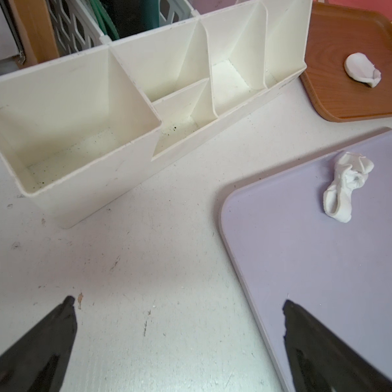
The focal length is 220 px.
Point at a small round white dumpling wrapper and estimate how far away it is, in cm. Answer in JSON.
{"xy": [362, 69], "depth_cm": 37.3}
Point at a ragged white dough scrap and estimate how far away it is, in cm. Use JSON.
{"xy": [343, 190], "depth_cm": 27.0}
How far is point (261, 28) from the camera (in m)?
0.215
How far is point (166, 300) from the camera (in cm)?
18.9
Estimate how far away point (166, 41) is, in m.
0.168
